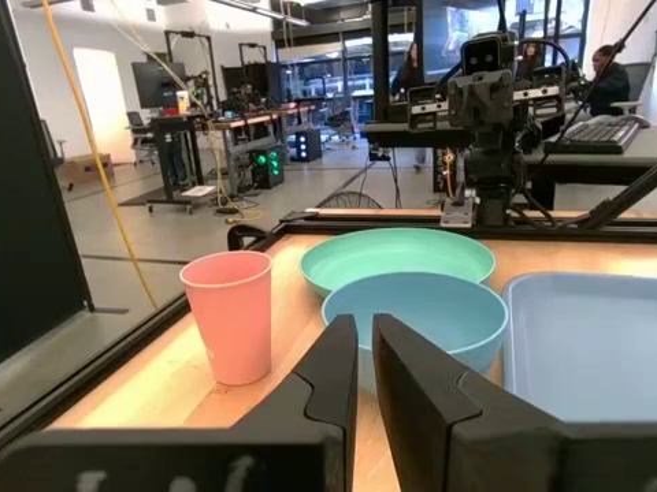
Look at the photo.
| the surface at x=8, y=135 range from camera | 239.0cm |
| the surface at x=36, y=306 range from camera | 256.3cm |
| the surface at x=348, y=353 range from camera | 8.2cm |
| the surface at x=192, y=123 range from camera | 493.1cm |
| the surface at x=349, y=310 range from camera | 44.4cm |
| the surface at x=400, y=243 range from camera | 72.3cm |
